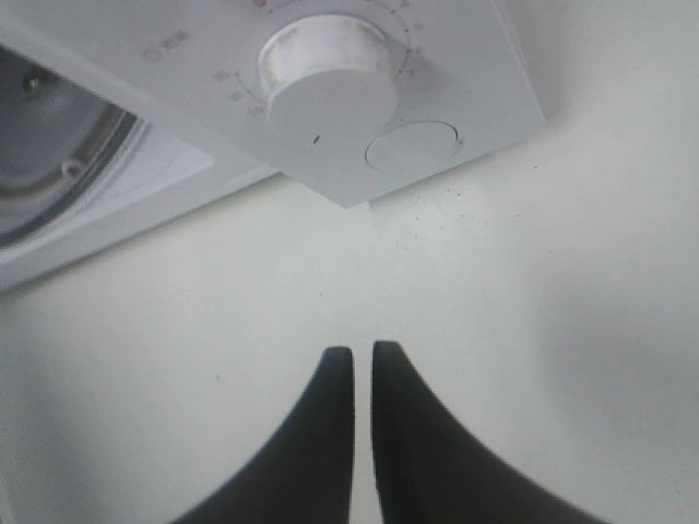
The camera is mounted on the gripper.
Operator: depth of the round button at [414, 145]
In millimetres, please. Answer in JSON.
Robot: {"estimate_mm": 206}
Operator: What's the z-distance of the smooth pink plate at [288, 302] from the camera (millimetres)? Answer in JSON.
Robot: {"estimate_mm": null}
